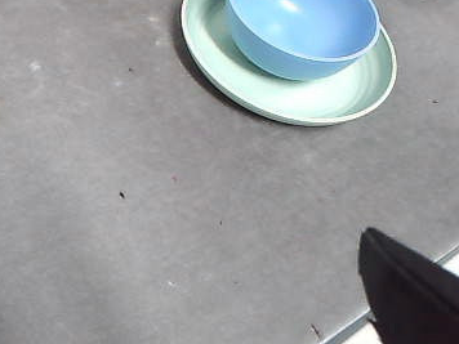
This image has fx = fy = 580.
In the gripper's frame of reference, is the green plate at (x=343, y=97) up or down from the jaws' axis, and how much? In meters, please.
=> 0.101 down
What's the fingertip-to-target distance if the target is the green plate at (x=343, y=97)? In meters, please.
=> 0.426
